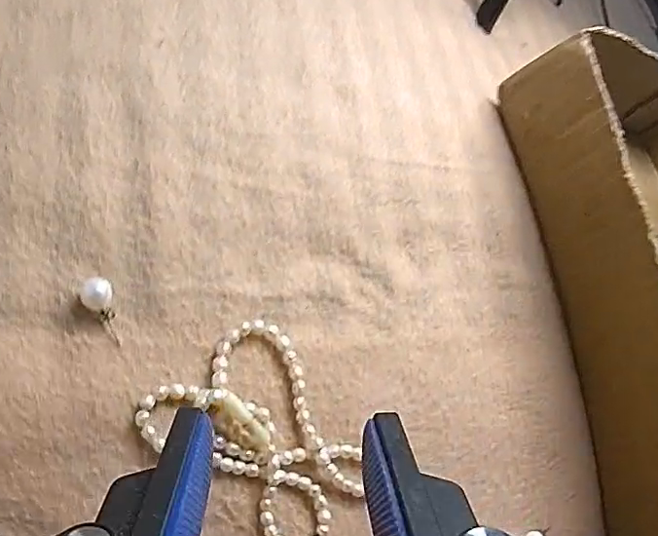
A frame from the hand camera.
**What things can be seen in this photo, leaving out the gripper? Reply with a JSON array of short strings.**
["pearl-like bead necklace", "single white pearl-like ball with a small metal piece", "cardboard box", "tan cloth surface"]

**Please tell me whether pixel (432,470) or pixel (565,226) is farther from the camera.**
Farther: pixel (565,226)

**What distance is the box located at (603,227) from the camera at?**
Looks like 232 mm.

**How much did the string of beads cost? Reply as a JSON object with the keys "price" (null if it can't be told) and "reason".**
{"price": null, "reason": "The photo shows no price, so the cost can't be told from it."}

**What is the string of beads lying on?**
A tan cloth surface

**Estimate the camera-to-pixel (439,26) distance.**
The depth is 292 mm.

